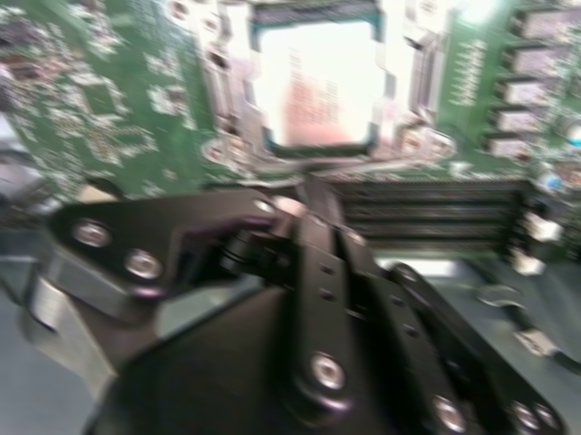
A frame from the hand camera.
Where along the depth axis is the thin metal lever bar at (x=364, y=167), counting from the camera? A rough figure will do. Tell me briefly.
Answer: I'd say 15 cm.
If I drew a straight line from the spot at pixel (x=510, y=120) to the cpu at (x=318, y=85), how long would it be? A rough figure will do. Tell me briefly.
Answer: About 7 cm apart.
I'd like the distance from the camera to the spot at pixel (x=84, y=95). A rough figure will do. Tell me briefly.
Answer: 15 cm.
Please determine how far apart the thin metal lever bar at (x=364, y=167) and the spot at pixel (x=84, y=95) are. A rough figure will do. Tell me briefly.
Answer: Just about 12 cm.
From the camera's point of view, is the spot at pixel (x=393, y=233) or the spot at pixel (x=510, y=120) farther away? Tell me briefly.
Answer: The spot at pixel (x=393, y=233), I'd say.
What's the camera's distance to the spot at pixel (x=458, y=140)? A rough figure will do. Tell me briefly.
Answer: That's 14 cm.
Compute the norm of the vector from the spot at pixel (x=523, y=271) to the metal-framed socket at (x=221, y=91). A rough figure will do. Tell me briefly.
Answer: Looks like 15 cm.
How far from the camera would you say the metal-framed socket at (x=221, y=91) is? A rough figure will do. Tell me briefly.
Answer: Somewhere near 14 cm.
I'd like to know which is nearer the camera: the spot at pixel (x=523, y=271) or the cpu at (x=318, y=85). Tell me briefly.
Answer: Going with the cpu at (x=318, y=85).
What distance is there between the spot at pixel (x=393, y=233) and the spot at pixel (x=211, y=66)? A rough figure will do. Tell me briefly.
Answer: approx 11 cm
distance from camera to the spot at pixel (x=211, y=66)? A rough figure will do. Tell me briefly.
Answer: Looks like 13 cm.
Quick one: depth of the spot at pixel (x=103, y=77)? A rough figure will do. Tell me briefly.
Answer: I'd say 15 cm.
